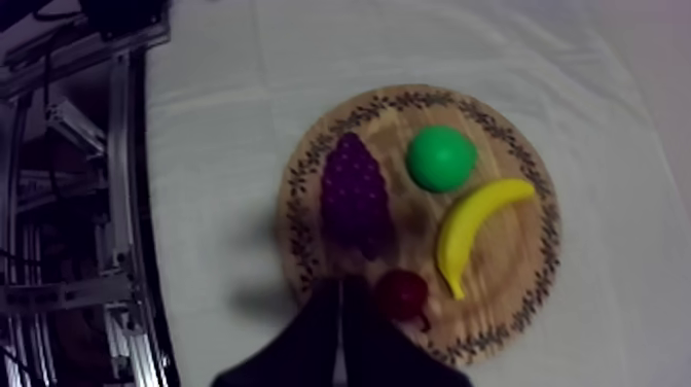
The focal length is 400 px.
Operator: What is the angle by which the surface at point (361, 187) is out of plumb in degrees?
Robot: 87°
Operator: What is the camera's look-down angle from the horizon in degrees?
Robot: 74°
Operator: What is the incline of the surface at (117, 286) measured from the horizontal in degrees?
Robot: 4°
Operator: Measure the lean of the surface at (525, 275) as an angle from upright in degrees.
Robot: 82°
